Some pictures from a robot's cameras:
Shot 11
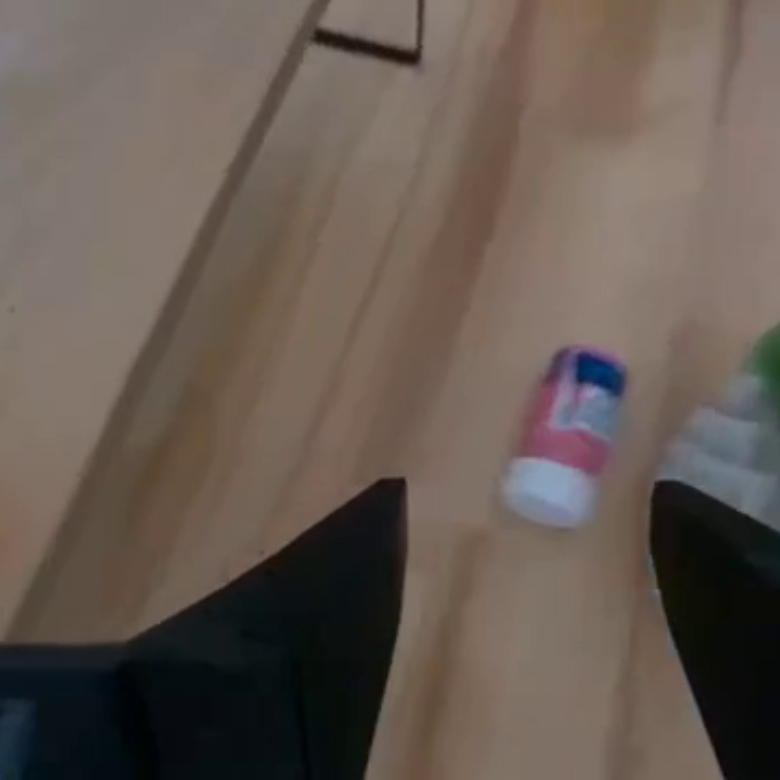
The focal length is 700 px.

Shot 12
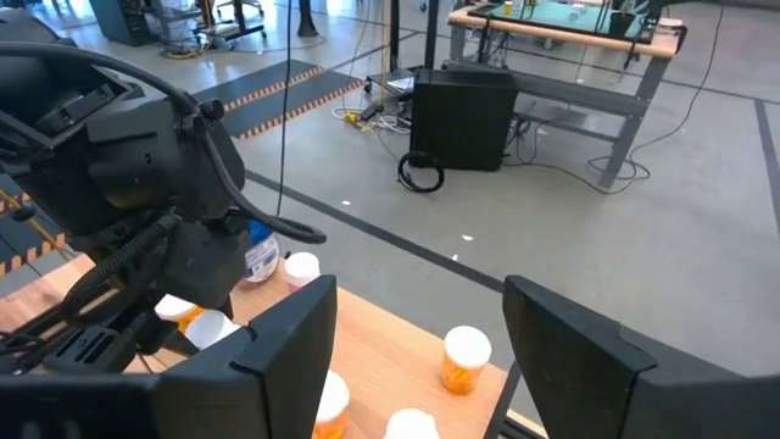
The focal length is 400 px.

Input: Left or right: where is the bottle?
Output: left
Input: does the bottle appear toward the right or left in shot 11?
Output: right
